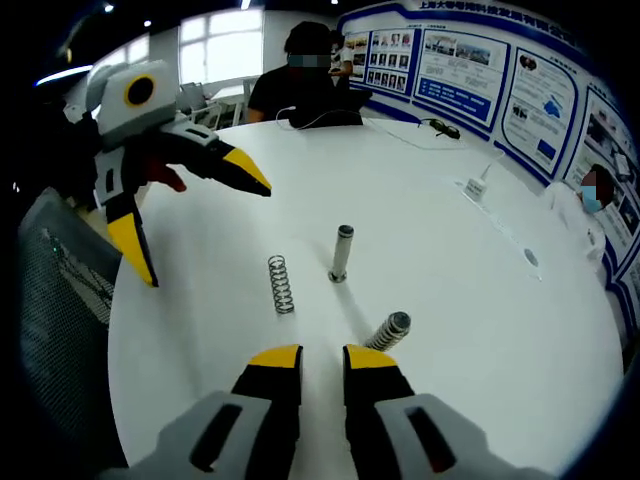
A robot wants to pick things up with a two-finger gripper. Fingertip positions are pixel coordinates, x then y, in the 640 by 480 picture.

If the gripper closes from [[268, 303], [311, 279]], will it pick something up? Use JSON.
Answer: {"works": false, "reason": "misses"}

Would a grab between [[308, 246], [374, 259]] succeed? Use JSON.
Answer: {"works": true}

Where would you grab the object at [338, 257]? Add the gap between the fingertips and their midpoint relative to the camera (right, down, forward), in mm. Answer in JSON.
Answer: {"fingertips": [[332, 242], [351, 272]], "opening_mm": 34, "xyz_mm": [15, 8, 172]}

